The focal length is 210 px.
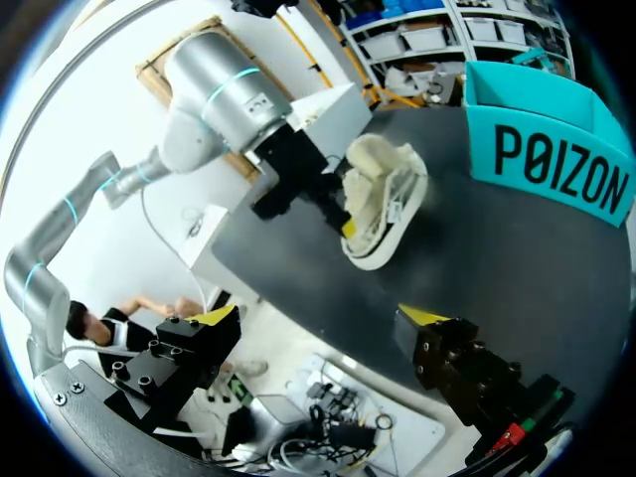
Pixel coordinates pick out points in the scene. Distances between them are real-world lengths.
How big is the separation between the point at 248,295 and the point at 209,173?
3.152 feet

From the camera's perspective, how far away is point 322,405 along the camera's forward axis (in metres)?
0.728

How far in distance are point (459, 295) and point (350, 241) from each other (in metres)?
0.192

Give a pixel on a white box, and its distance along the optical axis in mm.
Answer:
[333,108], 492 mm

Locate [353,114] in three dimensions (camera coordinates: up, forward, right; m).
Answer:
(0.362, 0.552, 0.106)

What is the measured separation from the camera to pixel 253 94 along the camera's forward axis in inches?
7.47

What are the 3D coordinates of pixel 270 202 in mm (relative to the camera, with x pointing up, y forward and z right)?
(39, 244, -56)

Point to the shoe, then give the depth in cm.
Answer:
(387, 194), 29.7 cm

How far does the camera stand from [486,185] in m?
0.284

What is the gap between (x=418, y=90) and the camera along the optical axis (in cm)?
178.2

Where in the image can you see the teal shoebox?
(552, 149)

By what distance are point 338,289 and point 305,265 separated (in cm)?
9.7

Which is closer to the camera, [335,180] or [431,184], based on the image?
[335,180]

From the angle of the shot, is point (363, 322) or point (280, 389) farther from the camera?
point (280, 389)

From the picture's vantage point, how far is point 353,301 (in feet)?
1.062

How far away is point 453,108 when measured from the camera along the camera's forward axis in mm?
433

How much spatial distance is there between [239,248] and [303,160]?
43.5cm

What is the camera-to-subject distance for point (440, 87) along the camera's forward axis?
1.206m

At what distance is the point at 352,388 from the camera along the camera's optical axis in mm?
749

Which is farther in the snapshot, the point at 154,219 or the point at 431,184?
the point at 154,219
